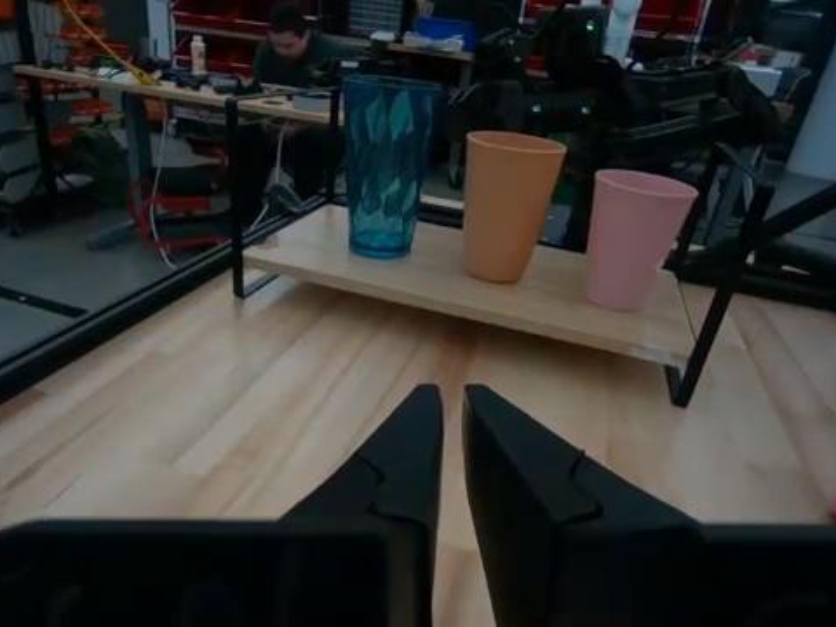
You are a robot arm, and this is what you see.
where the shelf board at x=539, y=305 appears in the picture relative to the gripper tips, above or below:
above
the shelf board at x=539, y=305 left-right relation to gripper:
right
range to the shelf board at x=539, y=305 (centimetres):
48.6
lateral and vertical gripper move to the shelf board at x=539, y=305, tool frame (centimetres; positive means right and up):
[10.0, -10.0]
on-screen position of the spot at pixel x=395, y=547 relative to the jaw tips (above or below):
below
